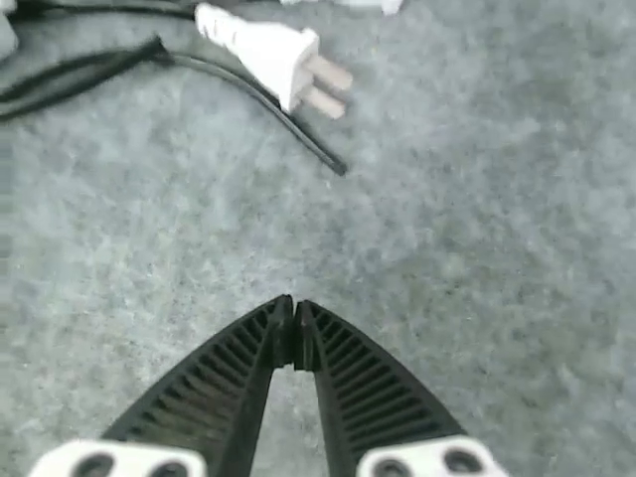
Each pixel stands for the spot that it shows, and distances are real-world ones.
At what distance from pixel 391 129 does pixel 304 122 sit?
0.098 feet

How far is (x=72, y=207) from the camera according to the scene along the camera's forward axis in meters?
0.147

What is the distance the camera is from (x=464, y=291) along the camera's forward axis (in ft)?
0.515

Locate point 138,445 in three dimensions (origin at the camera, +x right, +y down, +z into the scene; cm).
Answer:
(-3.2, 3.4, 7.5)

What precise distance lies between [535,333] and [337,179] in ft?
0.291

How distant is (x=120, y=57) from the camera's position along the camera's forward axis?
0.480 feet

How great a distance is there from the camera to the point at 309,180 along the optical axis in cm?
15.3

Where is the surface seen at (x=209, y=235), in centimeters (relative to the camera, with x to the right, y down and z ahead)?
(-4.0, -0.1, 15.0)

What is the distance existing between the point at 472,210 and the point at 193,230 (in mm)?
96

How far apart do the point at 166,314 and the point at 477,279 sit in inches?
4.21

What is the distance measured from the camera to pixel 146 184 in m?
0.148

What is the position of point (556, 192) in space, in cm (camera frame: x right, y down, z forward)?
(8.1, -1.6, 15.9)

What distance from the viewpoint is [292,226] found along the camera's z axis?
0.152m

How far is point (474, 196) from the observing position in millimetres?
156

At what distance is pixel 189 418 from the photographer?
3.29 inches

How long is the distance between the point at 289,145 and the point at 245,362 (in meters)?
0.077

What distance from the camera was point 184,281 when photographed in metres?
0.150

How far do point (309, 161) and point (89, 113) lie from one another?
73 millimetres
